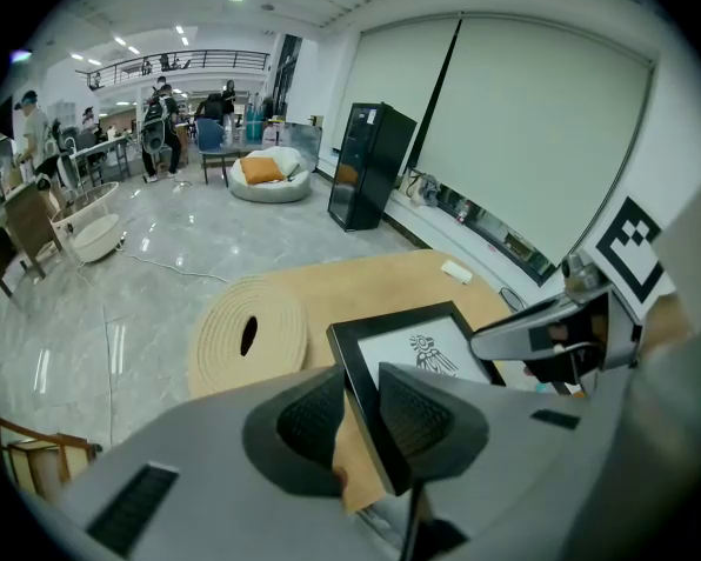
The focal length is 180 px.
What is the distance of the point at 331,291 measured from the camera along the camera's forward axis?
0.427 metres

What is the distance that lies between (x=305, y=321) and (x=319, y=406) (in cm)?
17.7

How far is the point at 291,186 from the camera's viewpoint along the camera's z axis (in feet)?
5.262

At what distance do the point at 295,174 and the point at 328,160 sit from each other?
3.418 feet

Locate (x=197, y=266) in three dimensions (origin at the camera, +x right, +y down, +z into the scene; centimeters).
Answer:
(-93.6, -8.2, 89.8)

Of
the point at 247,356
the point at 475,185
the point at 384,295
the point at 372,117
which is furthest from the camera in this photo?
the point at 475,185

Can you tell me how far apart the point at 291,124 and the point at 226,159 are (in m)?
1.238

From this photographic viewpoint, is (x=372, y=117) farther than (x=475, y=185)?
No

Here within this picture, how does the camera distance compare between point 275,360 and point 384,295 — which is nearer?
point 275,360

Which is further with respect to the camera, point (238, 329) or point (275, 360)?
point (238, 329)

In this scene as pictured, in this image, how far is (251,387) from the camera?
0.247 ft

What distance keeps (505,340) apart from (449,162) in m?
1.877

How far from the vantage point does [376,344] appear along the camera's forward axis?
4.94 inches

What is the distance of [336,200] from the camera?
1522 mm

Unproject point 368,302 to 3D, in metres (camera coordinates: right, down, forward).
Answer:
(0.044, 0.055, 0.427)

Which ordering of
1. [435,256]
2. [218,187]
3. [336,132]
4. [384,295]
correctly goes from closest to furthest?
[384,295] < [435,256] < [218,187] < [336,132]

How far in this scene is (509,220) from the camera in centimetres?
108.6

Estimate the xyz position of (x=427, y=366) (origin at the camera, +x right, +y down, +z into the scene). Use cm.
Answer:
(6.2, 7.0, 12.8)

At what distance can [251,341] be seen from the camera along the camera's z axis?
240 millimetres

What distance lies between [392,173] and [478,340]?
4.985ft

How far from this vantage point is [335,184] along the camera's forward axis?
1480mm

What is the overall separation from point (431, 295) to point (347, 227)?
1.172 meters

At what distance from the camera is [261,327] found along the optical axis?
0.237m
